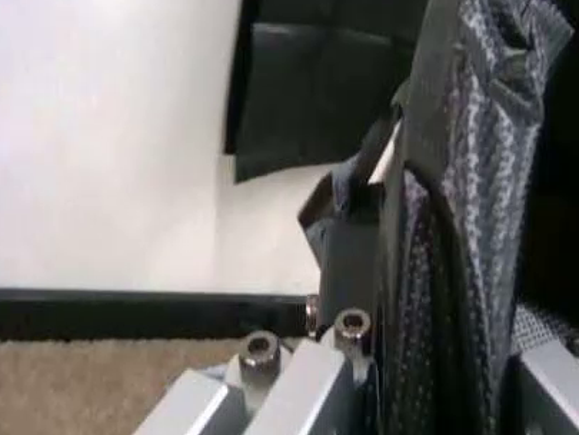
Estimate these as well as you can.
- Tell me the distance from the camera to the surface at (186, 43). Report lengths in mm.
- 422mm
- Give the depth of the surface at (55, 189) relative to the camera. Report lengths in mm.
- 452mm
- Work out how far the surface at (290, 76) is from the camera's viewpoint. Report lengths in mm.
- 415mm
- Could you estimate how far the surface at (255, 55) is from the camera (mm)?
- 386mm
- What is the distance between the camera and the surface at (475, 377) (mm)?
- 79mm
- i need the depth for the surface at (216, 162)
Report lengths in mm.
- 484mm
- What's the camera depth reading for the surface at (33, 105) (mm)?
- 412mm
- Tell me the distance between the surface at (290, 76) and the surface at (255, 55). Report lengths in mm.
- 41mm
